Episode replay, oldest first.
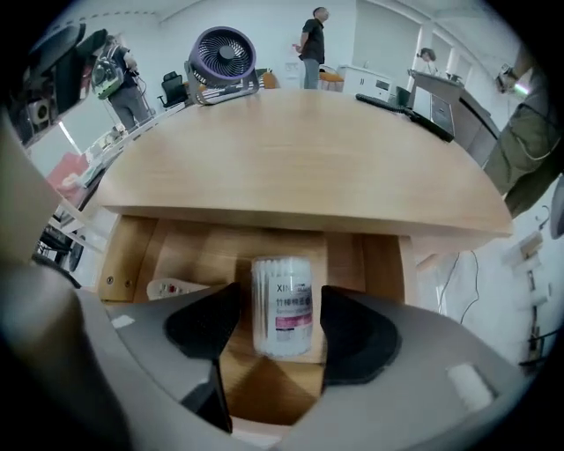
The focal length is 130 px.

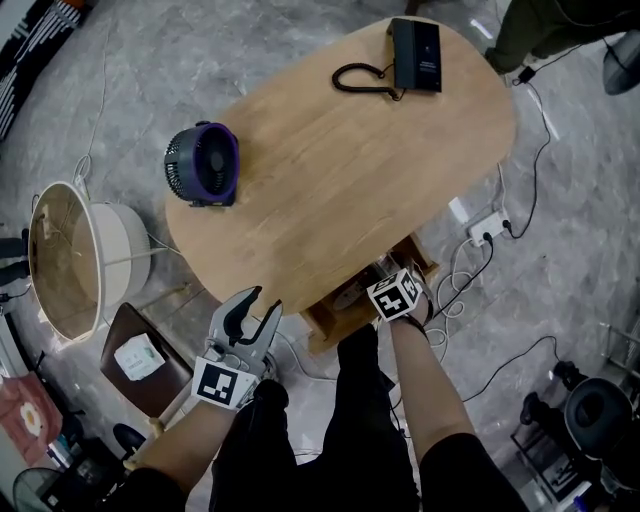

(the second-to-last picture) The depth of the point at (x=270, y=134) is 9.8 centimeters.
